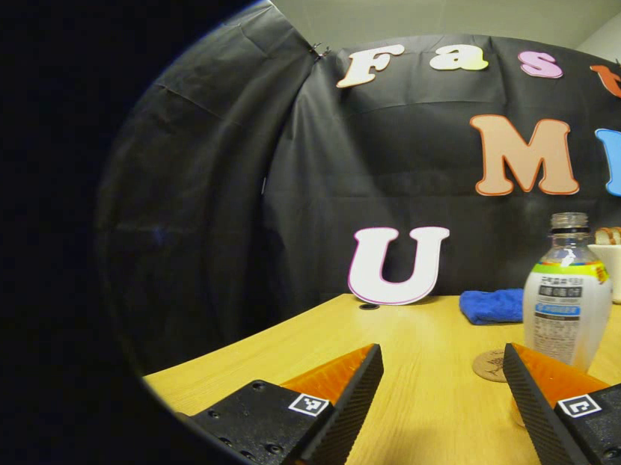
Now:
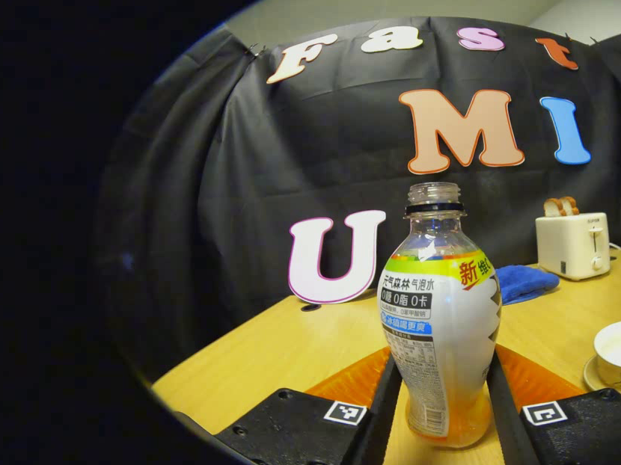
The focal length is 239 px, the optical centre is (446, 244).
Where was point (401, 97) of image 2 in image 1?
[472, 120]
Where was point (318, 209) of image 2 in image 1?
[385, 216]
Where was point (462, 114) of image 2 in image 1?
[526, 141]
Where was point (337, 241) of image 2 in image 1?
[400, 251]
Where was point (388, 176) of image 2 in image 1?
[456, 193]
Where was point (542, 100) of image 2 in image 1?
[597, 132]
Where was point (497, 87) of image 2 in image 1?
[558, 116]
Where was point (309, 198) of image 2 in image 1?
[377, 204]
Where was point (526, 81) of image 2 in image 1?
[583, 111]
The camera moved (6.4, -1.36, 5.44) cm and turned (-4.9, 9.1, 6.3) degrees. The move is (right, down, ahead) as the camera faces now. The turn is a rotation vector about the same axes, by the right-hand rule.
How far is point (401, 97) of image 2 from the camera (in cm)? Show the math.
Match in image 1: (472, 120)
Lens distortion: too large to triangulate
Estimated depth: about 63.1 cm
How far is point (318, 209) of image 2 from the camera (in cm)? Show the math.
Match in image 1: (385, 216)
Lens distortion: too large to triangulate
Estimated depth: about 63.5 cm
